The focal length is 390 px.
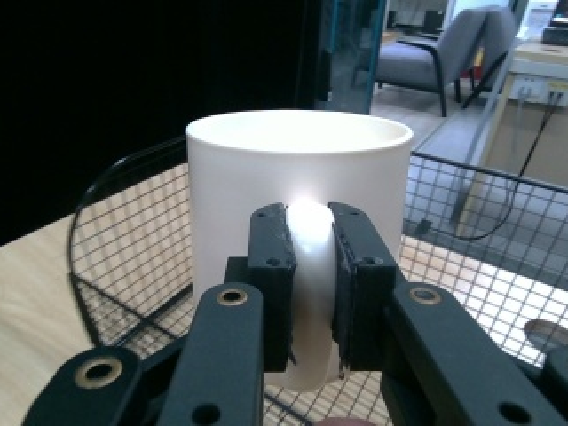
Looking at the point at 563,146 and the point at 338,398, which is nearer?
the point at 338,398

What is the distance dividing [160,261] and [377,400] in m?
0.266

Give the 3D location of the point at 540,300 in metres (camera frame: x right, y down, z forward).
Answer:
(0.263, 0.090, 0.400)

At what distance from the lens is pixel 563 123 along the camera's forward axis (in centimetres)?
131.3

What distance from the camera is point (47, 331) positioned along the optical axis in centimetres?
34.5

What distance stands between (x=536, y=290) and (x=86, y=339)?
453 millimetres

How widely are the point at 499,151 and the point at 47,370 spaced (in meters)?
1.579

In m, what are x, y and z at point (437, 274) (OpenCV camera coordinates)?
(0.170, 0.068, 0.430)

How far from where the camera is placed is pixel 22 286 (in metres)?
0.392

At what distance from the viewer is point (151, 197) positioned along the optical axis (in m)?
0.560

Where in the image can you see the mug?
[299, 187]

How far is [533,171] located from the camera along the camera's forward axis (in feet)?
4.686

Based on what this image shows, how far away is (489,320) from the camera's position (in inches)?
14.74

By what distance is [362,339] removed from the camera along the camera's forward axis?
0.248 feet

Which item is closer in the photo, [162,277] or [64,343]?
[64,343]

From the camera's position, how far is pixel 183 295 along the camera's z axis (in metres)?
0.380

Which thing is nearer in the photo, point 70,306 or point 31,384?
point 31,384

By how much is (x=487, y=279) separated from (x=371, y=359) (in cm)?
40.5
